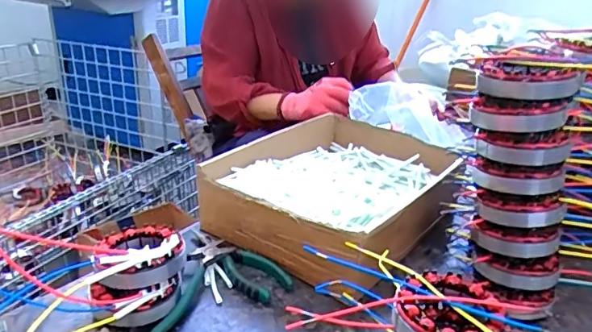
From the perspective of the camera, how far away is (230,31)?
1.085 meters

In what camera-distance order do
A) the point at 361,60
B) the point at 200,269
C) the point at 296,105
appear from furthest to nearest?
the point at 361,60, the point at 296,105, the point at 200,269

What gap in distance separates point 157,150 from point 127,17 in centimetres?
66.1

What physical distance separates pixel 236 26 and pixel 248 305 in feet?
2.377

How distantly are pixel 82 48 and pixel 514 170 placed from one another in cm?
137.4

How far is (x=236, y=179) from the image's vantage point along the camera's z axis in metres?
0.645

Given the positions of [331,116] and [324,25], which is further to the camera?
[324,25]

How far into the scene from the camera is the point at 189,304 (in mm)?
508

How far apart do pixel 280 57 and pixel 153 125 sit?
1.577ft

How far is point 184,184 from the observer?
4.567 feet

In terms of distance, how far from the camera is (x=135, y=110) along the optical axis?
1478mm

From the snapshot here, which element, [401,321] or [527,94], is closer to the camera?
[401,321]

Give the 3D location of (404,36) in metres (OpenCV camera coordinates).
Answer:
(0.443, -0.528, 2.031)

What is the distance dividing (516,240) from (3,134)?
1962mm

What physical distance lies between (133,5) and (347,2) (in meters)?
0.983

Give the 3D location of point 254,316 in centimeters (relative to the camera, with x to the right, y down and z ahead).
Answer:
(-4.2, 15.2, 50.3)

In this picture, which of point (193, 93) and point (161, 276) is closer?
point (161, 276)

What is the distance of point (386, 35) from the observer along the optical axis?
202.6cm

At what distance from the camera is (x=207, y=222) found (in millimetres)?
623

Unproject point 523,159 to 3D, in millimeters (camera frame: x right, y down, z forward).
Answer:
(218, -7, 479)

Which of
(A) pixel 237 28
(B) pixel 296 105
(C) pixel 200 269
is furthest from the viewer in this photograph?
(A) pixel 237 28

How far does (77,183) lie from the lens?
1.424 meters

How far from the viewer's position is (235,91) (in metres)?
1.075
